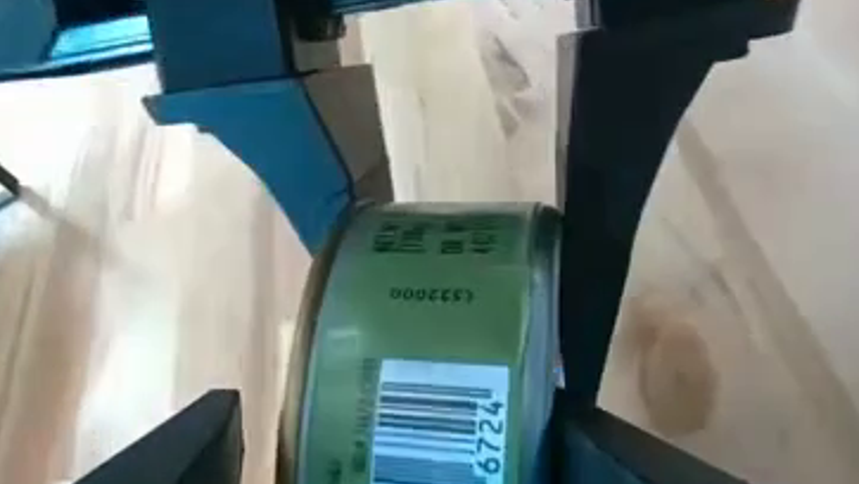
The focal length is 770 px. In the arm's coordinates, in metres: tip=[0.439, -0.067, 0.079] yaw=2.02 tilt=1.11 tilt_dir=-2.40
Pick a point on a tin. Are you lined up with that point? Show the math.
Tin: pixel (425, 442)
Going straight down, the gripper lands at: (393, 428)
Offset right in the image ≈ 0.010 m
Offset up in the image ≈ -0.011 m
Image right, in the arm's axes = (cos(yaw), sin(yaw)) = (cos(2.02), sin(2.02)) = (-0.434, 0.901)
Image up, in the arm's axes = (-sin(yaw), cos(yaw)) = (-0.901, -0.434)
Move = offset right × image right + offset up × image up = 0.010 × (-0.434, 0.901) + (-0.011) × (-0.901, -0.434) = (0.006, 0.014) m
New position = tip + move = (0.439, -0.067) + (0.006, 0.014) = (0.445, -0.053) m
Distance to move = √(0.006² + 0.014²) = 0.015 m
Lined up (within 0.02 m)? 0.015 < 0.02, so yes
